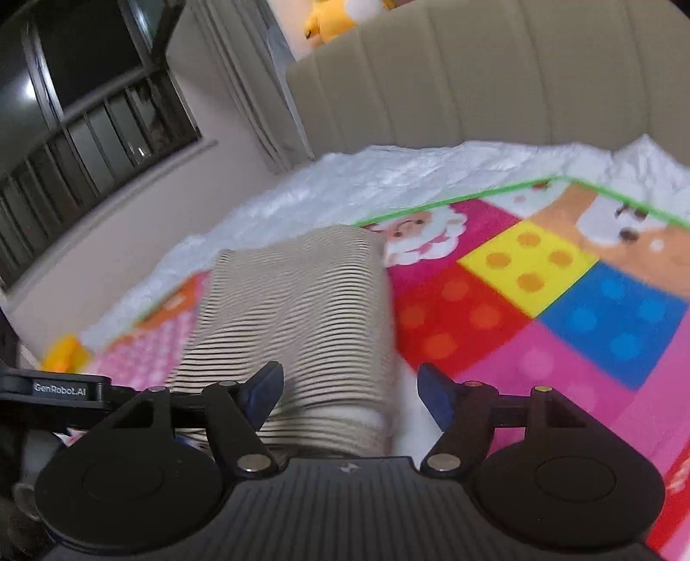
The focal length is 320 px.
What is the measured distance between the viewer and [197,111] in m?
1.310

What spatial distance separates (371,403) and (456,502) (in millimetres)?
81

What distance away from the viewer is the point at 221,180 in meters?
1.492

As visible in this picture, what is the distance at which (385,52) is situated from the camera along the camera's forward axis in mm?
533

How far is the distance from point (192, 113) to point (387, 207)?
1431mm

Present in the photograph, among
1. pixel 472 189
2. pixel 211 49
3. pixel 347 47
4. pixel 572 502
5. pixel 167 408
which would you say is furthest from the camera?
pixel 211 49

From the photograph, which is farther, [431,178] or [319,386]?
[431,178]

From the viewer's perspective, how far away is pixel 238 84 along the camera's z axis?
1.288 meters

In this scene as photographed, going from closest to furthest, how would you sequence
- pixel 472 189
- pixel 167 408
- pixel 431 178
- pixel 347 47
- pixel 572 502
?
pixel 572 502, pixel 167 408, pixel 472 189, pixel 431 178, pixel 347 47

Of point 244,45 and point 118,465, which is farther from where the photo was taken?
point 244,45

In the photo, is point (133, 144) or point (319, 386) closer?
point (319, 386)

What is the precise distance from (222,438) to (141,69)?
6.016 ft

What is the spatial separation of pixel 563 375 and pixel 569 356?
0.049 ft

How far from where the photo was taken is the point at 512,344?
0.646 ft

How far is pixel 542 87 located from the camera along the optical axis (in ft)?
1.212

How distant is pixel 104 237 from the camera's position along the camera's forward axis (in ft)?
3.987

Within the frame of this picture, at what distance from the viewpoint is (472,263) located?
0.270 meters

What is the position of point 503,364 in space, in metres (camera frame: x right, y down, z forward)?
(0.100, 0.046, 0.189)

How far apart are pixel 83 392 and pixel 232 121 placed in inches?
65.86

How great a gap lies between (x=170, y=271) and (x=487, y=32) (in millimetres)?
761

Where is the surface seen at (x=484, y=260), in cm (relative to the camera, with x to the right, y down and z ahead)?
(12.0, -2.9, 26.8)

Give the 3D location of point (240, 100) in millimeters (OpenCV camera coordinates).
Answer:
(-538, -957, 1340)

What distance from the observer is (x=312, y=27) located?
0.729 meters
